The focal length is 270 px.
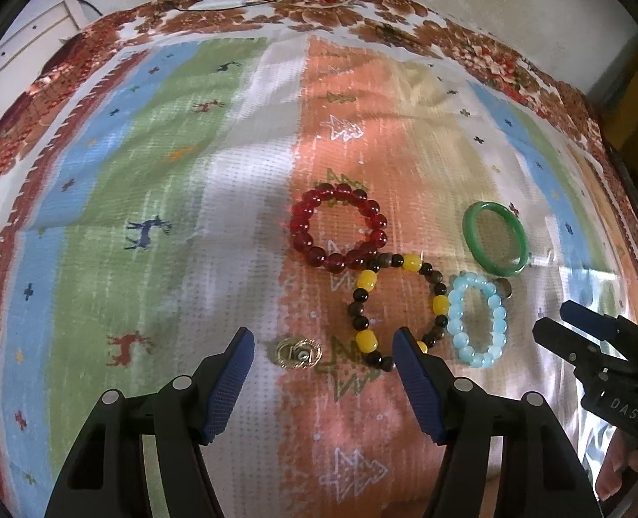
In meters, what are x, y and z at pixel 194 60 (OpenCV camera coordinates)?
(-0.185, -0.294, 0.275)

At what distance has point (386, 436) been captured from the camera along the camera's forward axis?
13.0cm

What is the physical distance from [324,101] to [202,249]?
0.204 m

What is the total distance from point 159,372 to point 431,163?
0.283m

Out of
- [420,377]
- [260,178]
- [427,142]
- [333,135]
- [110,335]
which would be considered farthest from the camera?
[427,142]

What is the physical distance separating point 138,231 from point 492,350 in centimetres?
27.7

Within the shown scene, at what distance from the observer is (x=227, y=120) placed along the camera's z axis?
223 mm

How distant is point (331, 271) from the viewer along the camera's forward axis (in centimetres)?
17.3

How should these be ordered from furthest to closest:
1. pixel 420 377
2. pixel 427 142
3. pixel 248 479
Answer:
1. pixel 427 142
2. pixel 248 479
3. pixel 420 377

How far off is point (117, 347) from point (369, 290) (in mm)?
171

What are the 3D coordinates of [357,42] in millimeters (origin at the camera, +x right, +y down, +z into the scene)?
(68, -398, 362)

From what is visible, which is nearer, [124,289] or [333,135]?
[124,289]

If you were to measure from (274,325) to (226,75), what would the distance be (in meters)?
0.301

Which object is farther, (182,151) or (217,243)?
(182,151)

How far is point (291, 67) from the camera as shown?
0.276m

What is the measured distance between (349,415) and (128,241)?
187 mm

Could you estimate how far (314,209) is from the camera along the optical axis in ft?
0.628

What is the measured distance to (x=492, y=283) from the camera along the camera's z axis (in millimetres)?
182

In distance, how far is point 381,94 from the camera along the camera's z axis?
0.279m

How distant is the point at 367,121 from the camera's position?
24.7 centimetres

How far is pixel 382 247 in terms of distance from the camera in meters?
0.187

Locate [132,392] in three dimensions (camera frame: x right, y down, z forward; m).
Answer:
(-0.113, 0.079, 0.115)

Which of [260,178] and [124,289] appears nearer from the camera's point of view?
[124,289]
